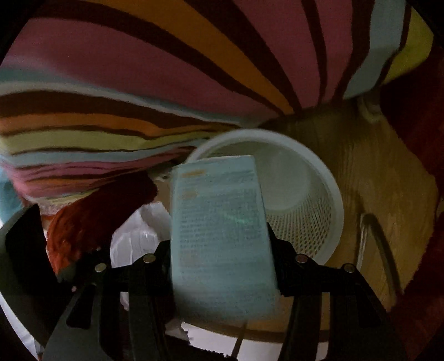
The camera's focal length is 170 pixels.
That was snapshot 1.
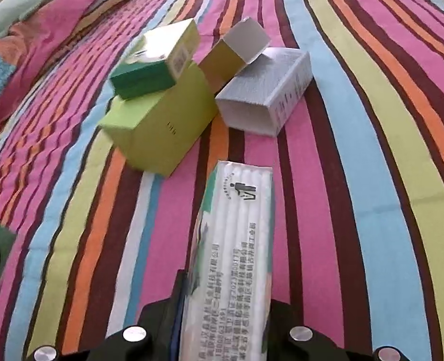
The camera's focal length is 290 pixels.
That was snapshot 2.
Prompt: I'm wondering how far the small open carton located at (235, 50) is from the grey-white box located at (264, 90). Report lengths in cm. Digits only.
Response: 4.1

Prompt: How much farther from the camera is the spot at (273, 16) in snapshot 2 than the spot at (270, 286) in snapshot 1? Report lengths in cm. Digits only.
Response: 30.4

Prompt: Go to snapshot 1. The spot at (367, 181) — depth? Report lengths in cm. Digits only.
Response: 31.8

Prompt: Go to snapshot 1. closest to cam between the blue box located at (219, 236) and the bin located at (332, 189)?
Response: blue box

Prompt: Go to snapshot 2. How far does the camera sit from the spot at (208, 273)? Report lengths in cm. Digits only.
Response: 7.6

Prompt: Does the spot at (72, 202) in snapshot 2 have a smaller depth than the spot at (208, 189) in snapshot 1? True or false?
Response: False

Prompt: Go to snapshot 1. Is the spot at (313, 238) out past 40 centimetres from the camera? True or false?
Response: False

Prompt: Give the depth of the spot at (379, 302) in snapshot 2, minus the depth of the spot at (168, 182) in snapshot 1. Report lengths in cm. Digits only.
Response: -42.6

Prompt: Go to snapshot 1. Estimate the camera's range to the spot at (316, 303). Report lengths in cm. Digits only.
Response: 4.5

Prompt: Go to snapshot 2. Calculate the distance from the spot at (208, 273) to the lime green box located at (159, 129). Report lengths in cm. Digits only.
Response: 14.9

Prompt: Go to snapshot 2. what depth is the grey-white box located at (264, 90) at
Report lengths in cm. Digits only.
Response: 20.5

